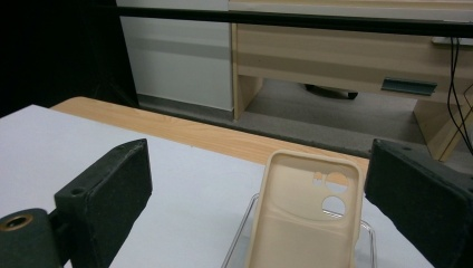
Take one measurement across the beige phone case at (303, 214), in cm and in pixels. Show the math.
Physical size ≈ 8.0 cm
Endpoints: (256, 207), (359, 223)
Apparent size = √((359 − 256)² + (223 − 207)²) = 104 px
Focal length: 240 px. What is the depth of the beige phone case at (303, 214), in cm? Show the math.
Depth = focal length × physical size / apparent size = 240 × 8.0 / 104 = 18.5 cm
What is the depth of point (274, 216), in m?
0.204
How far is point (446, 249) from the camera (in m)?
0.063
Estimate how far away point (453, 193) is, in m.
0.060
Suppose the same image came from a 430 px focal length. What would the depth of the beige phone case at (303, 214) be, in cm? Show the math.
Depth = focal length × physical size / apparent size = 430 × 8.0 / 104 = 33.1 cm
